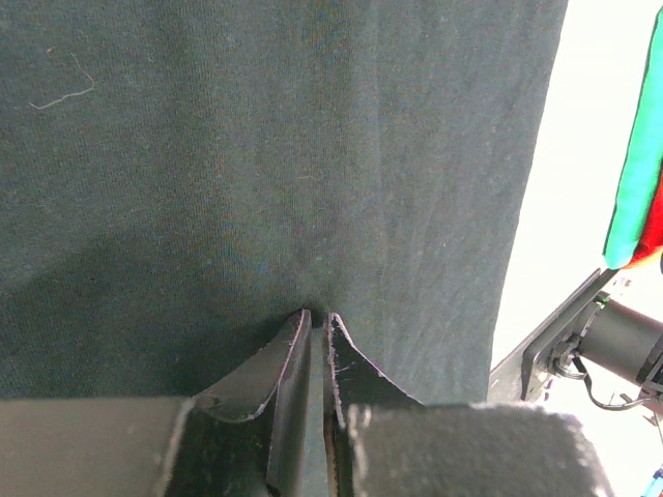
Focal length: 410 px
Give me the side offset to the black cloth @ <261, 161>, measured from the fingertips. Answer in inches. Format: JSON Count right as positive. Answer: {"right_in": -0.5}
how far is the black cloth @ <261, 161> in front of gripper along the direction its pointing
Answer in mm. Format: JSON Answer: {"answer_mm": 12}
